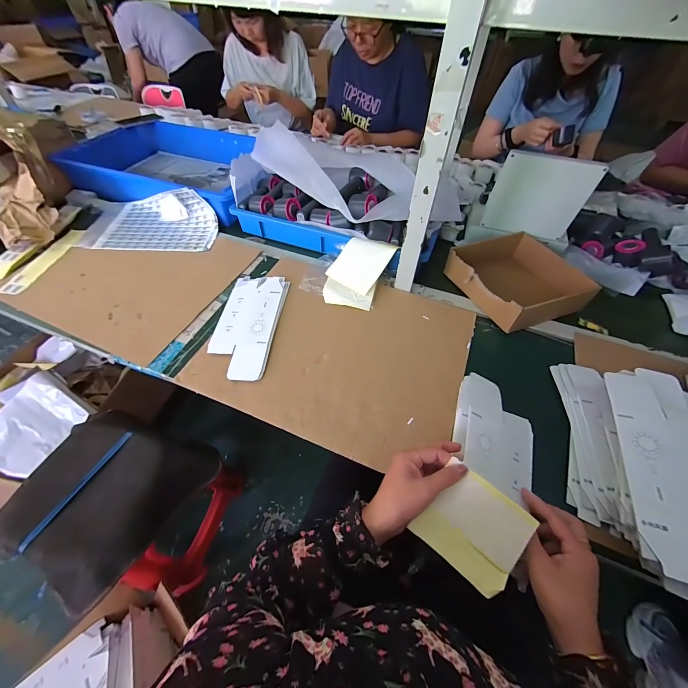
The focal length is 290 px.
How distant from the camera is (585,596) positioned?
32.2 centimetres

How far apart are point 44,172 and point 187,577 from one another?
4.191 ft

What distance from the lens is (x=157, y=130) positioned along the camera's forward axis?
1.123 m

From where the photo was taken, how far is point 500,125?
1.172 m

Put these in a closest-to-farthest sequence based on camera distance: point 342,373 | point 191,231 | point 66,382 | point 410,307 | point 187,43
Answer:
point 342,373
point 410,307
point 191,231
point 66,382
point 187,43

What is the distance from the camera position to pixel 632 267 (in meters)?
0.739

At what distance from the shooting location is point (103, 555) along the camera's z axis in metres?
0.602

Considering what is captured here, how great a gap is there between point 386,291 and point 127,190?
0.912 metres

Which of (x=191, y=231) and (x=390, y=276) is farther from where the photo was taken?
(x=191, y=231)

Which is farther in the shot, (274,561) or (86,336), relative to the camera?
(86,336)

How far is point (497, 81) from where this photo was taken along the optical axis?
1.277 m

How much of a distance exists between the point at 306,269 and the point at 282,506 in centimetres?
87.0

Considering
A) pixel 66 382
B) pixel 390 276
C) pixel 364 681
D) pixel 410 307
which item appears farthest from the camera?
pixel 66 382

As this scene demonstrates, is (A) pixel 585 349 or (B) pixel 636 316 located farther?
(B) pixel 636 316

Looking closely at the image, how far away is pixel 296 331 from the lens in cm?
63.5

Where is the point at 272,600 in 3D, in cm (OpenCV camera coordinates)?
(-7.9, 28.3, 32.3)

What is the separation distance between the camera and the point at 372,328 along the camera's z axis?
633 millimetres

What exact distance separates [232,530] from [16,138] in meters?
1.358

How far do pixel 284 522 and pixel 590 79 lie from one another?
1.877 metres

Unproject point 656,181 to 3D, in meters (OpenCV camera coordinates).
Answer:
(1.468, -0.762, 1.374)

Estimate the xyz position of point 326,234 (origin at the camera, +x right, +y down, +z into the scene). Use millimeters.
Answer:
(-46, -282, 750)

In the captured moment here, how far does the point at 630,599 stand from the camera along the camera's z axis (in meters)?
0.882

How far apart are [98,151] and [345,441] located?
1316mm
